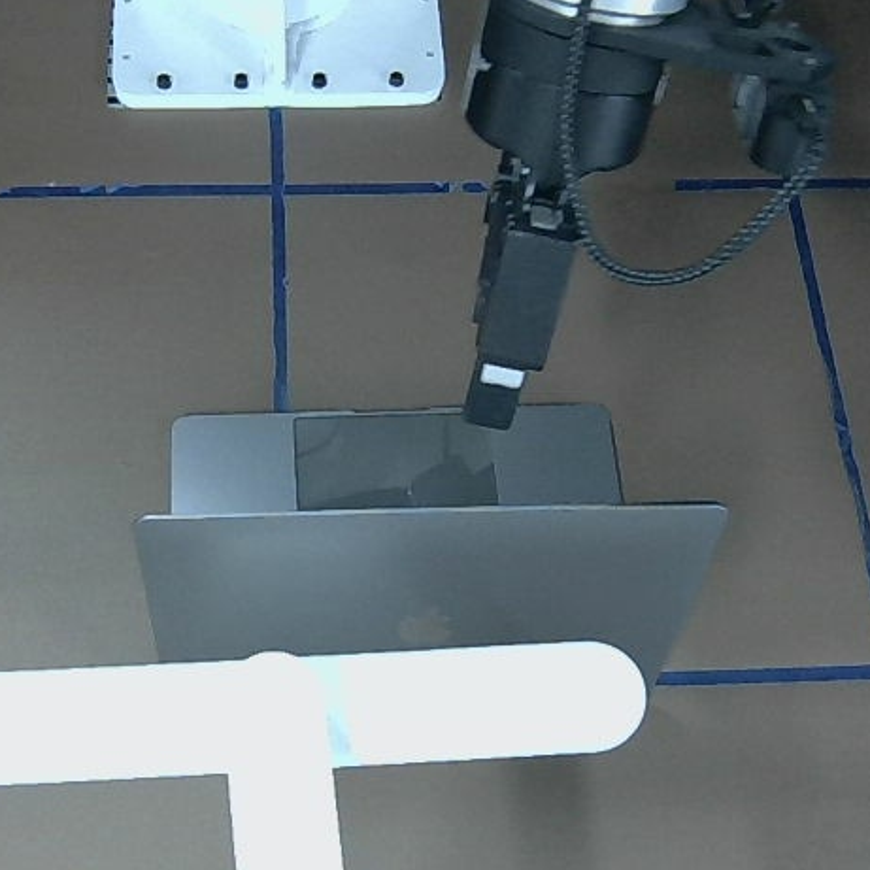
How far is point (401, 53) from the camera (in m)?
1.041
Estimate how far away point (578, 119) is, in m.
0.493
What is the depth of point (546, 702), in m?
0.482
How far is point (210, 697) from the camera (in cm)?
47.9
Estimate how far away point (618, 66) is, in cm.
48.1
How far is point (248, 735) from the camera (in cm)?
46.9
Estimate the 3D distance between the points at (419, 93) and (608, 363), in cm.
27.3
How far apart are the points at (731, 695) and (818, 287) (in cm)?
33.8
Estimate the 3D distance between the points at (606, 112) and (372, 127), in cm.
56.2
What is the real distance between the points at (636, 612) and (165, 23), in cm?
62.9
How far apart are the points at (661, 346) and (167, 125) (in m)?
0.419
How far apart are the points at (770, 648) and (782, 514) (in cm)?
10.1
